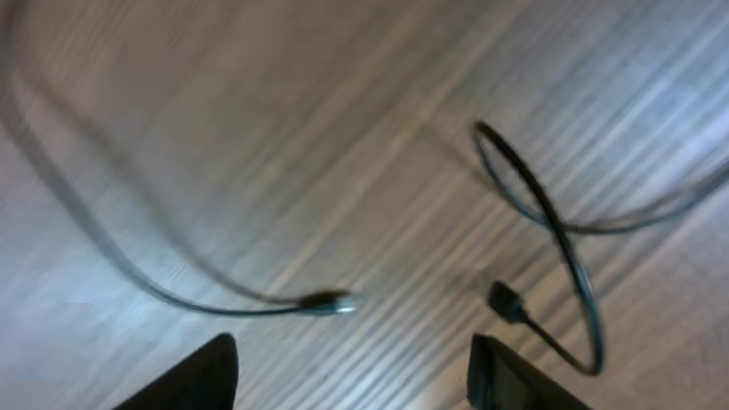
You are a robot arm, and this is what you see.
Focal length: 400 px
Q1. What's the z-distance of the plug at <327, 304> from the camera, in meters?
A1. Estimated at 0.210 m.

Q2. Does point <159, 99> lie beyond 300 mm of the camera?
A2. Nope

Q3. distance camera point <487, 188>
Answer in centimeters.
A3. It's 19.5 cm away.

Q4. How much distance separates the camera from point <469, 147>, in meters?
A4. That's 0.190 m.

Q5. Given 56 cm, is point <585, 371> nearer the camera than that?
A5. Yep

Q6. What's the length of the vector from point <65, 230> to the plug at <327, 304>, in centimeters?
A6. approx 13.9 cm

